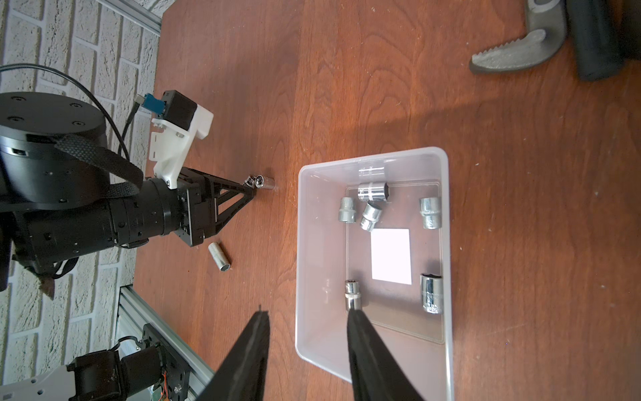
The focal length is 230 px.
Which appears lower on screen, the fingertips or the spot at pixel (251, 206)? the fingertips
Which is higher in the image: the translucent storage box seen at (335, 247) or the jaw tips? the translucent storage box seen at (335, 247)
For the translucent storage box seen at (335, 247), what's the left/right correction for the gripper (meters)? right by 0.024 meters
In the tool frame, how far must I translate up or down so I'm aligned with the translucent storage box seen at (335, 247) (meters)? down by 0.054 meters
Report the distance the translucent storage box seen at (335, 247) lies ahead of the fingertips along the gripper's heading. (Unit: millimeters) 118 millimeters
